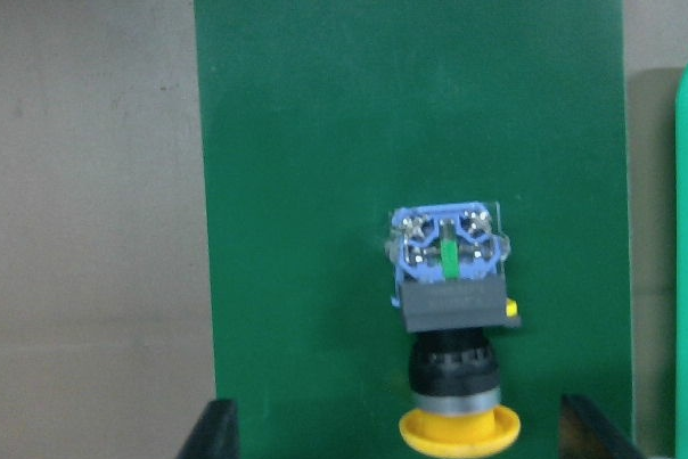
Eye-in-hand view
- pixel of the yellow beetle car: not in this picture
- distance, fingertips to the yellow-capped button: 0.03 m
